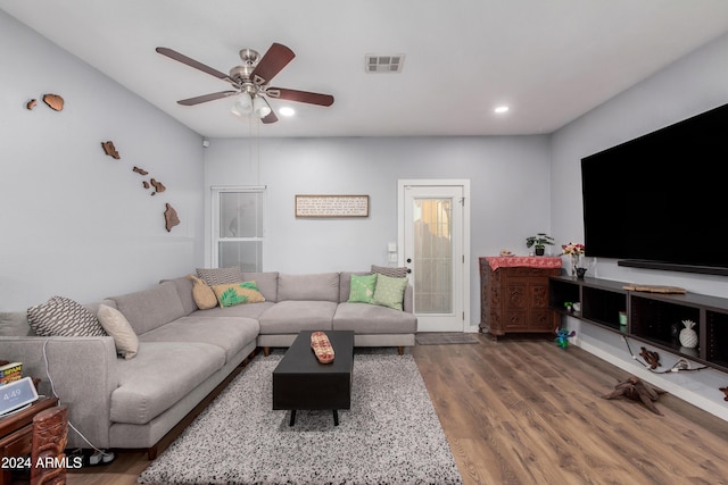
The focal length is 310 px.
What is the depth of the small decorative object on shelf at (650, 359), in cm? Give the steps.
Endpoints: (641, 346), (657, 368)
Physical size ≈ 22.9 cm
Apparent size = √((657 - 641)² + (368 - 346)²) = 27 px
Depth = focal length · physical size / apparent size = 310 · 22.9 / 27 = 262.9 cm
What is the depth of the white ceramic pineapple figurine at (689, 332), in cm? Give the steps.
Endpoints: (688, 319), (688, 348)
Physical size ≈ 20.4 cm
Apparent size = 348 - 319 = 29 px
Depth = focal length · physical size / apparent size = 310 · 20.4 / 29 = 218.1 cm
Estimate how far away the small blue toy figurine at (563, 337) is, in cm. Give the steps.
Endpoints: (555, 333), (576, 333)
Physical size ≈ 23.9 cm
Apparent size = 576 - 555 = 21 px
Depth = focal length · physical size / apparent size = 310 · 23.9 / 21 = 352.8 cm
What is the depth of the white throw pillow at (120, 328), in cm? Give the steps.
Endpoints: (100, 304), (132, 358)
Physical size ≈ 41.8 cm
Apparent size = √((132 - 100)² + (358 - 304)²) = 63 px
Depth = focal length · physical size / apparent size = 310 · 41.8 / 63 = 205.7 cm
